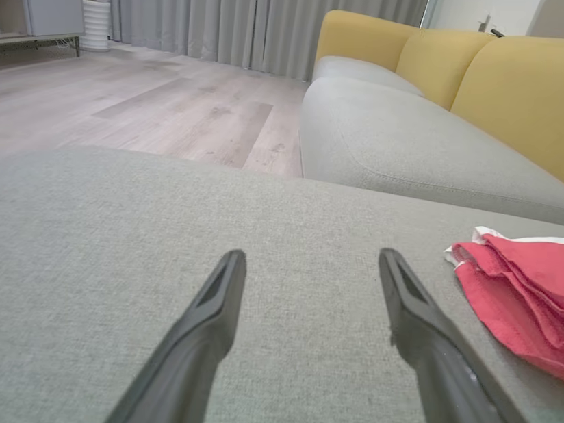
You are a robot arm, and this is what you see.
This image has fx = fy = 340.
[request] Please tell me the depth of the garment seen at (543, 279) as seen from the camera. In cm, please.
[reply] 20.4
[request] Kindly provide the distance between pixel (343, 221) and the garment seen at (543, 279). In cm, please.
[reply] 16.4
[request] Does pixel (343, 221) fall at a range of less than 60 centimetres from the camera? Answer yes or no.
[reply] Yes.
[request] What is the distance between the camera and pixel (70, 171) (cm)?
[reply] 34.5
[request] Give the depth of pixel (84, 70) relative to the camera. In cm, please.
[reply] 226.7
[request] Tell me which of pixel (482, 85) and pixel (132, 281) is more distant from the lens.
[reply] pixel (482, 85)
